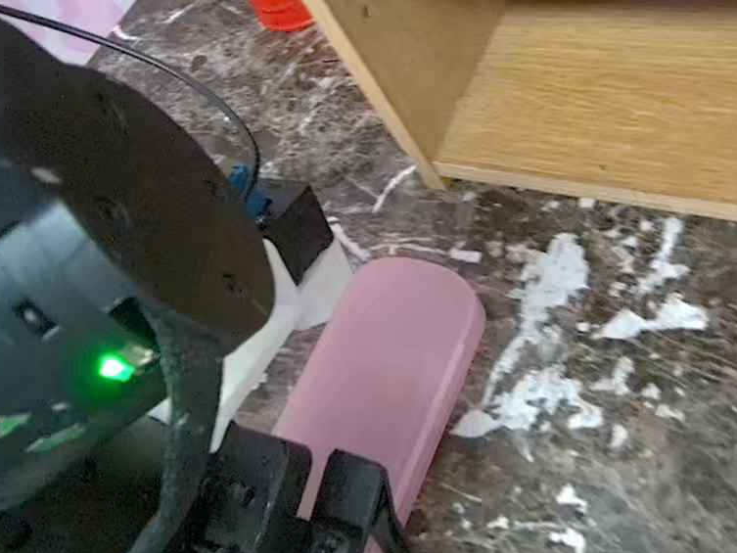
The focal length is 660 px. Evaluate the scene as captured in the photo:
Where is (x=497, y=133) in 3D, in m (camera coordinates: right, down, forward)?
(0.068, -0.070, 0.335)

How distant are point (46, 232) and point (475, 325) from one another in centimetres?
22.0

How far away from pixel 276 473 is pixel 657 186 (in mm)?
191

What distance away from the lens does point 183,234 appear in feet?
0.43

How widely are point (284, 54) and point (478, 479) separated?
13.15 inches

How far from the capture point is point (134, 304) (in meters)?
0.12

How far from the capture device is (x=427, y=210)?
0.36 metres

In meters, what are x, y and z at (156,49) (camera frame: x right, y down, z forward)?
(-0.163, -0.173, 0.582)

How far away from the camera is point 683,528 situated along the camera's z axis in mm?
230

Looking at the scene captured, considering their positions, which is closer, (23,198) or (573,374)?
(23,198)

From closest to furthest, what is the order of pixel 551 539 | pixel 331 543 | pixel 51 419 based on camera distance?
pixel 51 419, pixel 331 543, pixel 551 539

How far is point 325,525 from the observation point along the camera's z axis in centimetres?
22.2

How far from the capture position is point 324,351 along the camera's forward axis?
1.102 feet

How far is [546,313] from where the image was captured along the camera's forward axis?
30.0 centimetres

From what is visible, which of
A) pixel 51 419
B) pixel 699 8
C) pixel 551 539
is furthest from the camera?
pixel 699 8

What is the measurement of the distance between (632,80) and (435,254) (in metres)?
0.13

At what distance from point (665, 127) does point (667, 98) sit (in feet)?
0.06

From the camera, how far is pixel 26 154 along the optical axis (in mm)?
113

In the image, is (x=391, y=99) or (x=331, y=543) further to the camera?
(x=391, y=99)

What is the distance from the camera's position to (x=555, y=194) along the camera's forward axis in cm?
32.7

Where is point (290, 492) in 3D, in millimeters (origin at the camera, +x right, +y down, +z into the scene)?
(-21, 60, 211)

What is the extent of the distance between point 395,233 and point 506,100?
0.09 metres
